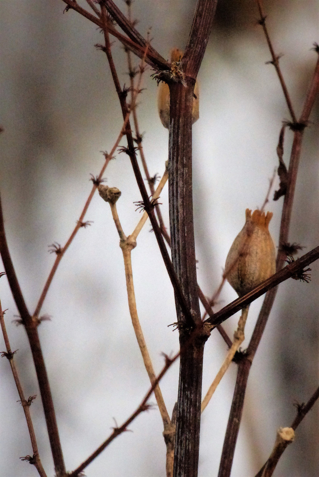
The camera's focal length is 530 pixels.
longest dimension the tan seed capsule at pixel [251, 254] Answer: I make the tan seed capsule at pixel [251, 254] about 15 millimetres.
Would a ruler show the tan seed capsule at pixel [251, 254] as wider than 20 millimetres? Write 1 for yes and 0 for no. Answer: 0
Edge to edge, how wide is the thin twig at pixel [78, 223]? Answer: About 1 millimetre, judging by the image.
